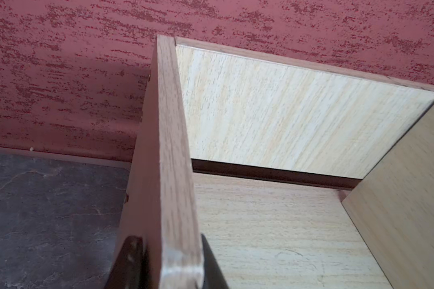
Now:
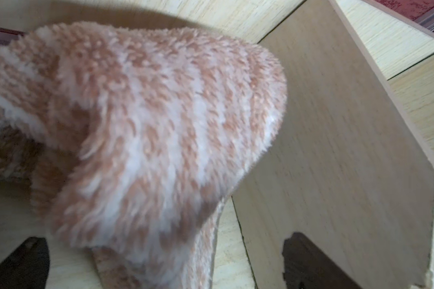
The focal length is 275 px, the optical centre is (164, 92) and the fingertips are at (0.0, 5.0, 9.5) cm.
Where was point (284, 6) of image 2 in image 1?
[408, 117]
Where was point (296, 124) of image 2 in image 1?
out of view
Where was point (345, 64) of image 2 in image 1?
out of view
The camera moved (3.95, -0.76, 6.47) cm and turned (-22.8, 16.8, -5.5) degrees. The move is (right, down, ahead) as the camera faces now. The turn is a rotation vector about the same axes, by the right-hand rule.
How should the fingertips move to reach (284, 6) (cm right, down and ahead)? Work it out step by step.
In image 1: (408, 117)
Lens distortion: small, but non-square pixels can throw off triangulation
Depth by eye ≈ 16.3 cm
Right of the camera ≈ 7.1 cm
Down from the camera ≈ -4.8 cm
Offset = (right, down, depth) - fingertips = (7.1, -4.8, 16.3) - (0.0, 5.0, 9.5) = (7.1, -9.8, 6.8) cm
Is that point where the fingertips would close? no
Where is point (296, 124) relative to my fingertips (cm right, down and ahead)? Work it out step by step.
In image 1: out of view, so can't triangulate
Depth by eye ≈ 15.5 cm
Right of the camera = (x - centre x) · depth / focal length = (296 - 164) · 15.5 / 275 = 7.4 cm
Down from the camera = (y - centre y) · depth / focal length = (124 - 92) · 15.5 / 275 = 1.8 cm
Offset = (right, down, depth) - fingertips = (7.4, 1.8, 15.5) - (0.0, 5.0, 9.5) = (7.4, -3.2, 6.0) cm
Is that point where the fingertips would close? no
